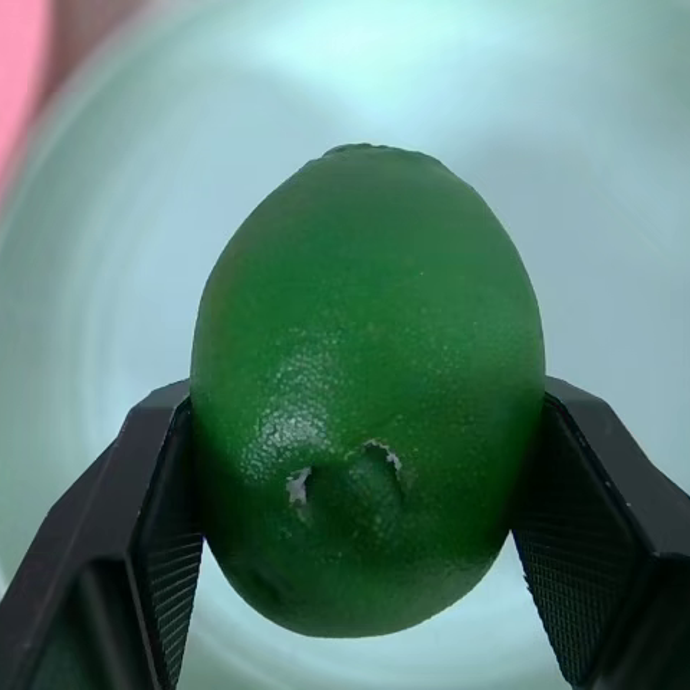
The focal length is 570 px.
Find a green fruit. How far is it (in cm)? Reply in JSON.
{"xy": [368, 377], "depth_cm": 6.7}
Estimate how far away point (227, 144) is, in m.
0.14
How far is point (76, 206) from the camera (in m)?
0.14
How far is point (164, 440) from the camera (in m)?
0.07
